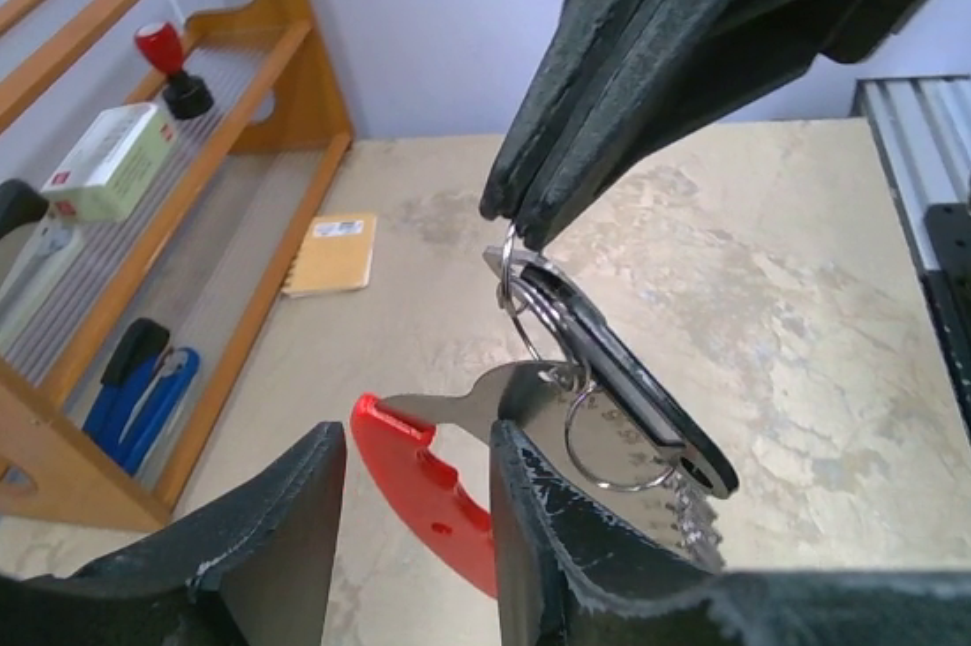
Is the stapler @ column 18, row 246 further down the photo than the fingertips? No
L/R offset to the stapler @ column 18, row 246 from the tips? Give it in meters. Left: 0.285 m
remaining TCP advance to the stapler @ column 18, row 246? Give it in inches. 10.6 in
